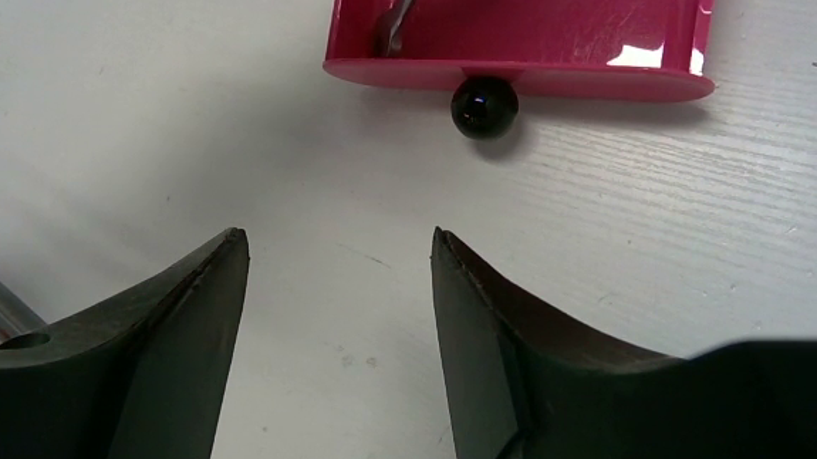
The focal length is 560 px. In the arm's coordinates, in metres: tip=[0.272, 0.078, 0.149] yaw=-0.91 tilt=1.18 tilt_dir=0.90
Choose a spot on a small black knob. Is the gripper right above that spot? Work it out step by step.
Small black knob: pixel (483, 105)
Going straight down, the gripper lands at: (492, 272)
Error right in the image ≈ 0.010 m
Error up in the image ≈ 0.070 m
Image right, in the arm's axes = (cos(yaw), sin(yaw)) = (cos(-0.91), sin(-0.91)) = (0.614, -0.790)
Image up, in the arm's axes = (-sin(yaw), cos(yaw)) = (0.790, 0.614)
Move = error right × image right + error up × image up = 0.010 × (0.614, -0.790) + 0.070 × (0.790, 0.614) = (0.061, 0.035) m
Target = tip + move = (0.272, 0.078) + (0.061, 0.035) = (0.333, 0.113) m
Length of the move = √(0.061² + 0.035²) = 0.070 m
Lined up (within 0.02 m)? 0.070 ≥ 0.02, so no
